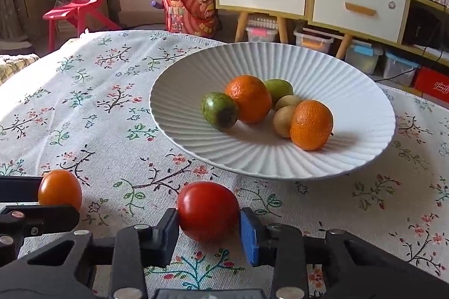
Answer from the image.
As the camera sees it, on which side, right or left, is the orange tomato located at x=59, y=188 free to be touched without a sideways swipe also catching the red tomato located at x=208, y=209?
left
From the camera's view, to catch the green fruit located at x=219, y=110 before it topples sideways into the orange tomato located at x=59, y=188, put the support on its right or left side?
left
